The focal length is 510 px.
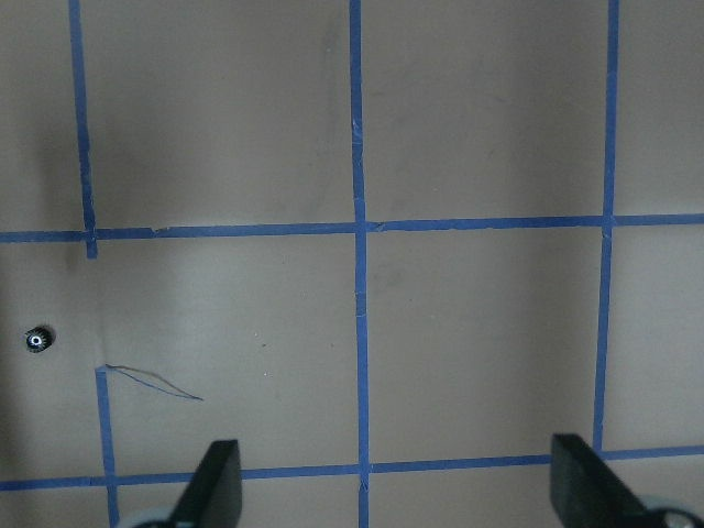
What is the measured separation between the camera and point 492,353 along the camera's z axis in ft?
1.64

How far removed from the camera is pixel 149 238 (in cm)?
46.5

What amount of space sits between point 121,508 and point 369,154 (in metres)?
0.42

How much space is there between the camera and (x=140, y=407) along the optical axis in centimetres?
48.5

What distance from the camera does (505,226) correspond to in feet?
1.59

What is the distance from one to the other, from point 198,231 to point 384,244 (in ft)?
0.57

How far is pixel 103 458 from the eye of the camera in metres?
0.49

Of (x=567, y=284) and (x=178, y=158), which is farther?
(x=567, y=284)

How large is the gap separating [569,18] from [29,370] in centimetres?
59.7

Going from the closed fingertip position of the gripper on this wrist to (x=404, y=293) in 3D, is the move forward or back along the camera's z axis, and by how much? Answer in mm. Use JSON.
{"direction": "forward", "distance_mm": 328}

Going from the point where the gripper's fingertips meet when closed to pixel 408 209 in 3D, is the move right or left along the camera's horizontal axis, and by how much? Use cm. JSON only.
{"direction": "right", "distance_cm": 3.6}

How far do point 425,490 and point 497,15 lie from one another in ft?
1.51

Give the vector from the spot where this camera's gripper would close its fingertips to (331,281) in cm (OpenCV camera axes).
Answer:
(-3.6, -4.1, 32.2)

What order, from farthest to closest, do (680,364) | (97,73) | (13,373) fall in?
(680,364), (13,373), (97,73)

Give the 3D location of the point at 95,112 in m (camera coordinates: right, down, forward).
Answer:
(-0.233, -0.131, 0.448)

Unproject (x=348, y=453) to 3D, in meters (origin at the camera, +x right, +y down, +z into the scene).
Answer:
(-0.010, 0.192, 0.505)

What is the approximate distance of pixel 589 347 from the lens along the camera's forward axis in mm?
506

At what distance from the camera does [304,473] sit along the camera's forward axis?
0.51 meters

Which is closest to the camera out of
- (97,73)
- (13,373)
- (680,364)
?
(97,73)

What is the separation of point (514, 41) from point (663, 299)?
11.48 inches

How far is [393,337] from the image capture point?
492mm

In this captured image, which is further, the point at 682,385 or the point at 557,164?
the point at 682,385

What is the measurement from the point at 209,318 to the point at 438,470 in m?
0.27

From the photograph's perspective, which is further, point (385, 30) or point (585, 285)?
point (585, 285)

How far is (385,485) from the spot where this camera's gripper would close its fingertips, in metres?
0.39

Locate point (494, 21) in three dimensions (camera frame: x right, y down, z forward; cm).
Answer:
(12.3, -21.7, 46.0)

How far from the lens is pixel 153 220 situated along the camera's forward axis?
46.4cm
